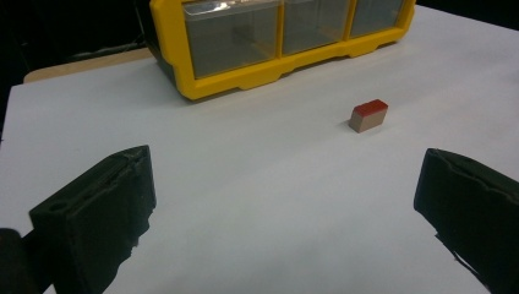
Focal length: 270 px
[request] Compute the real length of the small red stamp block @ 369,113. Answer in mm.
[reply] about 41mm
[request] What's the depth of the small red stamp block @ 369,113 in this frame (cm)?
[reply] about 26.3cm
